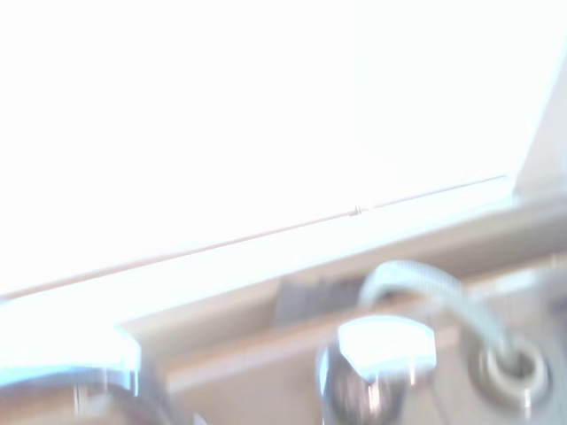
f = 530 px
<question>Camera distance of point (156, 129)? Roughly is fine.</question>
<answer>37 cm</answer>
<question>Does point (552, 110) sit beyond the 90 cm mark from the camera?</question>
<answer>nope</answer>
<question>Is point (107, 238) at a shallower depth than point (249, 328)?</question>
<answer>yep</answer>
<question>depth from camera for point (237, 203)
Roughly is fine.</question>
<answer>44 cm</answer>
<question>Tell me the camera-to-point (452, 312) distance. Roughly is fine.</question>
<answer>36 cm</answer>
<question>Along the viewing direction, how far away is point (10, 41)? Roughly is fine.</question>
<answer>30 cm</answer>
